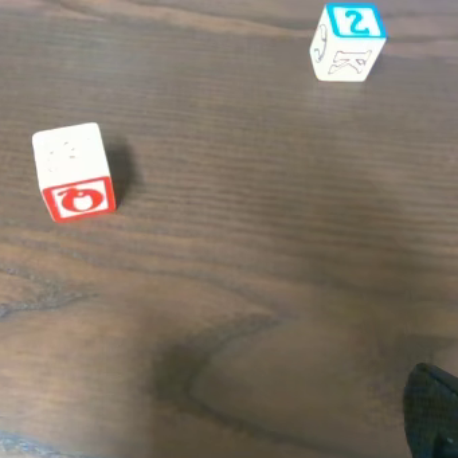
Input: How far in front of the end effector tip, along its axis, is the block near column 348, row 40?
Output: 18.5 cm
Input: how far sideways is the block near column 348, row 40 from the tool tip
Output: Right 8.6 cm
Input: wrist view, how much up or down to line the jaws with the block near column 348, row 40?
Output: Up 7.2 cm
